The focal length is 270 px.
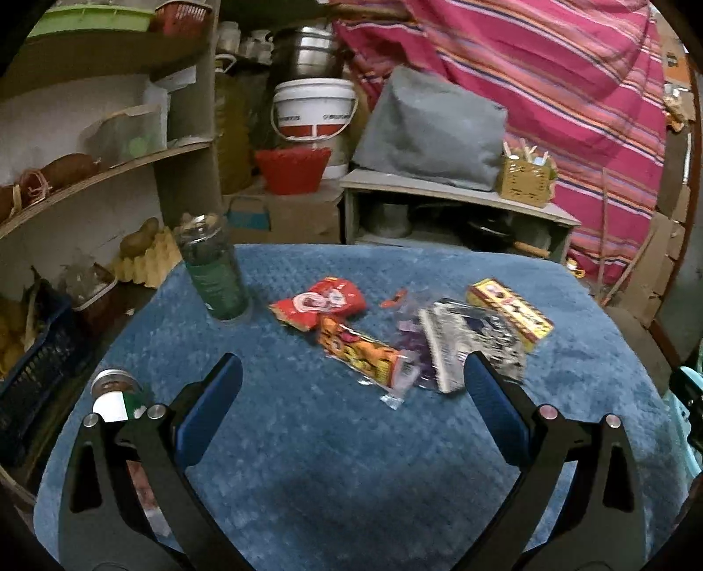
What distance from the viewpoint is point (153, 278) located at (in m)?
0.512

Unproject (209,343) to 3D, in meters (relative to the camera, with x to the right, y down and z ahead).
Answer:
(-0.159, 0.070, 0.269)

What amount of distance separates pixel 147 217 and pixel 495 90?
1348mm

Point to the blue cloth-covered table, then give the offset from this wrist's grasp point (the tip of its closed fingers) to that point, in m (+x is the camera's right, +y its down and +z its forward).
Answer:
(351, 483), offset (0.000, 0.113, 0.027)

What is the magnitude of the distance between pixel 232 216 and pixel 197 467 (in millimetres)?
697

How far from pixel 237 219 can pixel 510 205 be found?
78.2 cm

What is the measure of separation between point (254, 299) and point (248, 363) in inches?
4.08

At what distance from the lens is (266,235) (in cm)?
72.3

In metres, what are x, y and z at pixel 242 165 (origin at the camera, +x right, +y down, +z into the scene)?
(-0.370, -0.391, 0.814)

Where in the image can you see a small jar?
(117, 395)

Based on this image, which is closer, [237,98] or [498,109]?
[498,109]

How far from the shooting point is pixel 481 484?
0.479 ft

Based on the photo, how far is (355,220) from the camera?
837mm

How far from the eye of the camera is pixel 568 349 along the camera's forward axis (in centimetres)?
25.3

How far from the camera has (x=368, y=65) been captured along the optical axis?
0.853 meters

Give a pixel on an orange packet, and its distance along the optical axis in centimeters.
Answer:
(362, 356), 22.8 centimeters

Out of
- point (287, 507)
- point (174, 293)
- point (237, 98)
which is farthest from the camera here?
point (237, 98)

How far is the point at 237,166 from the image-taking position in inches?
30.78

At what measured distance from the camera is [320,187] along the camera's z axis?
0.807 m

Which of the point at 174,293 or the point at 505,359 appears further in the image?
the point at 174,293

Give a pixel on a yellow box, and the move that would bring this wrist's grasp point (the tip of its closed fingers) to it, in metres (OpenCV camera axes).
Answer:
[509,307], offset (0.200, 0.000, 0.171)

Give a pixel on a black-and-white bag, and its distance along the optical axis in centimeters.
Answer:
(470, 338), 22.7 centimeters

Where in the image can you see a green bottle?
(213, 268)
